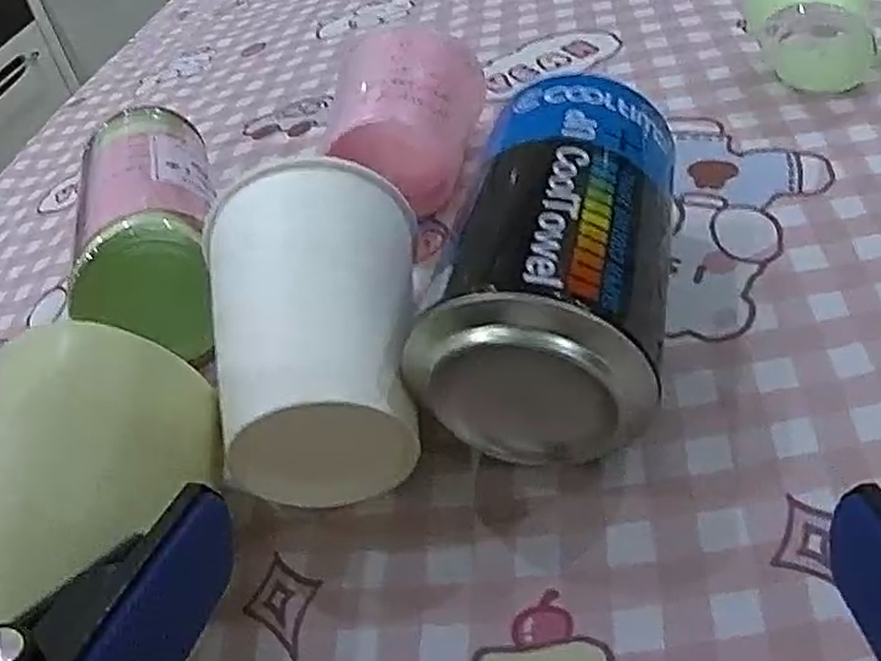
When shrinking the frame from the left edge only, which survives the crop longest, the can at (535,352) or the white paper cup at (305,238)?
(A) the can
(B) the white paper cup
Answer: (A)
Which way in the image would the white paper cup at (305,238) need to slide to cover the can at (535,352), left or right?
(A) left
(B) right
Answer: (B)
